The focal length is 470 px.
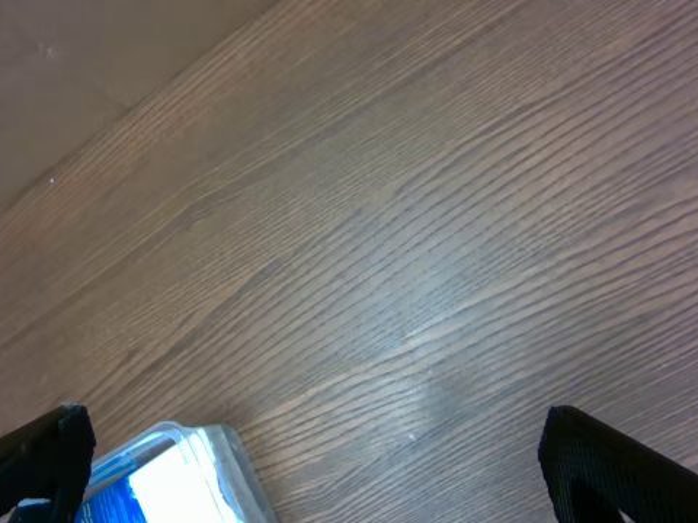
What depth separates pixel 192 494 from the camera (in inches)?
14.57

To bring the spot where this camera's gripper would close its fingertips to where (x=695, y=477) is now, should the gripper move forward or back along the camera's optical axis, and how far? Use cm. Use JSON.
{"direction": "back", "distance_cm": 2.6}

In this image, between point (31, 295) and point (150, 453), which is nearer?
point (150, 453)

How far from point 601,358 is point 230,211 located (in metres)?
0.34

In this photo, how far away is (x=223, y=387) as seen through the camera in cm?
43.3

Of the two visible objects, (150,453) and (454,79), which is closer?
(150,453)

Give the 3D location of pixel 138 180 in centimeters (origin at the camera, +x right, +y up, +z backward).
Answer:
(-23.1, 8.9, -50.0)

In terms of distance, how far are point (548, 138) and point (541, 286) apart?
0.406 feet

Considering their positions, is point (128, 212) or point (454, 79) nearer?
point (454, 79)

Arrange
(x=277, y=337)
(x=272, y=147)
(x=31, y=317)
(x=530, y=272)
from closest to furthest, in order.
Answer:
(x=530, y=272) → (x=277, y=337) → (x=272, y=147) → (x=31, y=317)

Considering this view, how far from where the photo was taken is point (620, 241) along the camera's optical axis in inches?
14.78

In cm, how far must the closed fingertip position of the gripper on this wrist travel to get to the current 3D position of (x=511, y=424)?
31.9

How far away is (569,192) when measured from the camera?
15.39 inches

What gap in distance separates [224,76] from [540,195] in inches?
13.34

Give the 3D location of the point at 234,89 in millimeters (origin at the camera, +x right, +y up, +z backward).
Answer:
(-121, 183, -491)

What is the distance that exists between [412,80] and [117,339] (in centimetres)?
39.0

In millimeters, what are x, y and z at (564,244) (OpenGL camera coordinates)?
(169, 13, -385)

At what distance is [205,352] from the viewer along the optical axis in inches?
17.46

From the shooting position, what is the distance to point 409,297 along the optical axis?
16.01 inches

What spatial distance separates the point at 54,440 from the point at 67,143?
1.794 ft

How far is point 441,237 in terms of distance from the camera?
0.41 m

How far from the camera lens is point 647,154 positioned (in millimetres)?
382

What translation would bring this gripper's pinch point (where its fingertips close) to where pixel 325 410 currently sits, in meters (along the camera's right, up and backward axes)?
(-0.013, -0.094, -0.312)

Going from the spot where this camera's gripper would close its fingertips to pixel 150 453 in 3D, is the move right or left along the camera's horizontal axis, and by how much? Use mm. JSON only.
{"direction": "left", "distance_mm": 161}

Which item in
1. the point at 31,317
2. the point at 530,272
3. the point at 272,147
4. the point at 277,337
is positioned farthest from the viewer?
the point at 31,317

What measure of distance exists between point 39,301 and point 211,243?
225mm

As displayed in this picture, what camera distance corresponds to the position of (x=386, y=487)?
38.3 cm
